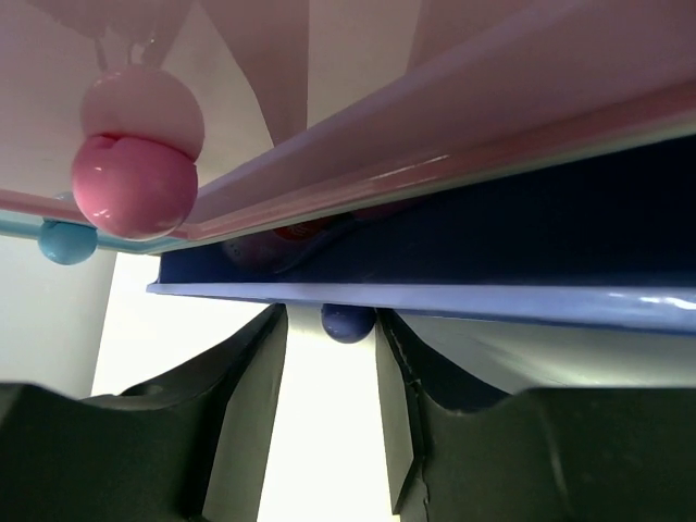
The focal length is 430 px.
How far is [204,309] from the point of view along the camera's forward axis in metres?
0.363

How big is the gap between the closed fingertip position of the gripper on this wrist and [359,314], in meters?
0.015

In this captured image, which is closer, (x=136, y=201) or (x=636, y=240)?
(x=136, y=201)

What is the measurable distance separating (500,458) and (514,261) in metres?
0.089

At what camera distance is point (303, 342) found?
23.7 cm

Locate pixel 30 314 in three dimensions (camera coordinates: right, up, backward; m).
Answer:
(-0.525, -0.078, -0.696)

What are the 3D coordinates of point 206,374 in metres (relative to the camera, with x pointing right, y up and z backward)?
(-0.028, -0.021, -0.084)

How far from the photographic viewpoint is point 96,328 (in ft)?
2.479

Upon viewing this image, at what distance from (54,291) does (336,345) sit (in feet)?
2.285

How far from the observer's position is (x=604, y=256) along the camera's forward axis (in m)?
0.105

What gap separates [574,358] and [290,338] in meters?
0.161

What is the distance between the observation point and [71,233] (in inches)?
7.43

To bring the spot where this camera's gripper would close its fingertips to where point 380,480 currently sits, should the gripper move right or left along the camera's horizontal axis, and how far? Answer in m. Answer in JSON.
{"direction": "right", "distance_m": 0.020}

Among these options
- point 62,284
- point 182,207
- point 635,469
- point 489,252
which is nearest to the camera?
point 635,469

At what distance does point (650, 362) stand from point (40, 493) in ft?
0.411

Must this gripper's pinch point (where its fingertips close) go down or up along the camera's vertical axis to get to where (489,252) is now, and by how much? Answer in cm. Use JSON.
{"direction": "up", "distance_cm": 2.1}

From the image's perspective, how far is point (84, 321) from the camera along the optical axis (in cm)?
74.2

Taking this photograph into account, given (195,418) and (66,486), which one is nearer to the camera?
(66,486)

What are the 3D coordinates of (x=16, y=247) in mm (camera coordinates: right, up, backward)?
(-527, 32, -669)

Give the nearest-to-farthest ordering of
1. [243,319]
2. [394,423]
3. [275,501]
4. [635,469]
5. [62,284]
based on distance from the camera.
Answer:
[635,469] → [394,423] → [275,501] → [243,319] → [62,284]

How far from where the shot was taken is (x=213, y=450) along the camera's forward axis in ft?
0.231

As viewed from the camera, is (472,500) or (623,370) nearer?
(472,500)

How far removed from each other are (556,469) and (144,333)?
0.545 metres

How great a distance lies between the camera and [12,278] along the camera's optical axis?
2.209 ft

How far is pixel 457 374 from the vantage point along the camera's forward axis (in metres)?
0.087

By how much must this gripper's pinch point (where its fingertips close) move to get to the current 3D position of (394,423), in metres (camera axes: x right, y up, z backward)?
(0.017, -0.020, 0.050)
